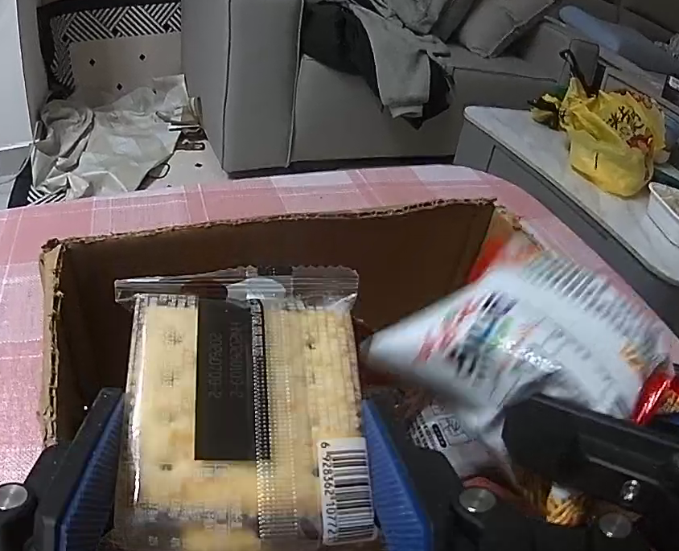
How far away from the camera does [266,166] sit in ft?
4.751

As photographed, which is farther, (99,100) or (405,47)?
(99,100)

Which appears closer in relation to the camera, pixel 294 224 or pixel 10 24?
pixel 294 224

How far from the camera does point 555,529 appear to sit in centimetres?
7.6

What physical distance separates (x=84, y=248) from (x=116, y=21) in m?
2.163

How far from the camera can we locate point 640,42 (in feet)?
8.349

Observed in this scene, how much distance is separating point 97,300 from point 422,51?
149.5 centimetres

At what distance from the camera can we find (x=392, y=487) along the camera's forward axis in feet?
0.298

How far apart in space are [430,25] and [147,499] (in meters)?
1.867

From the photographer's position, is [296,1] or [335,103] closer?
[296,1]

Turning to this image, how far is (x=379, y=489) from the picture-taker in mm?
99

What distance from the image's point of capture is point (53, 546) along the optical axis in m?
0.059

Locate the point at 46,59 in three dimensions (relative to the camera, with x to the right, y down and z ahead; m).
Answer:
(-1.248, -0.971, 1.778)

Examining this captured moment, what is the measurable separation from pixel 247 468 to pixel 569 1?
3528mm

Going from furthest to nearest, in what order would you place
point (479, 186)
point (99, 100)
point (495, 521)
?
point (99, 100) → point (479, 186) → point (495, 521)

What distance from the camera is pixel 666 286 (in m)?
0.688

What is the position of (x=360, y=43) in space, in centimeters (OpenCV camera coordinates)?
(7.8, -65.3, 132.1)

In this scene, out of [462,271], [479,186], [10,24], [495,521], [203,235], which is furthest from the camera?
[10,24]

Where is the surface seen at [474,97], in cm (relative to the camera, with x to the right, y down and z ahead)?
(51.3, -64.1, 171.9)

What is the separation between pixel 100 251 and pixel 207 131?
5.013 ft

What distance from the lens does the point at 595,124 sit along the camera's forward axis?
0.870 metres

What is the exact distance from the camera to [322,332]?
0.133m

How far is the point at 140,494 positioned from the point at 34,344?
242 mm
